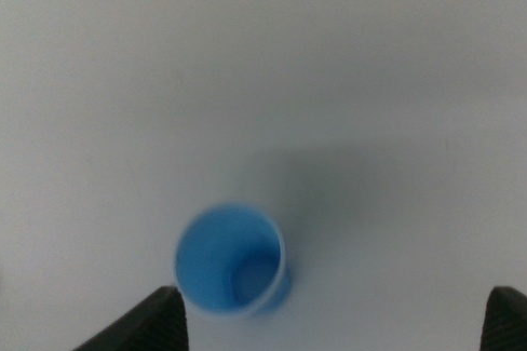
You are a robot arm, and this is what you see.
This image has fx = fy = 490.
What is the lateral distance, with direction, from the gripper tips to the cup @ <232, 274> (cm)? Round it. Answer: Left by 6 centimeters.
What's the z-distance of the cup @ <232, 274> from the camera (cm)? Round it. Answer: Around 37 centimeters.
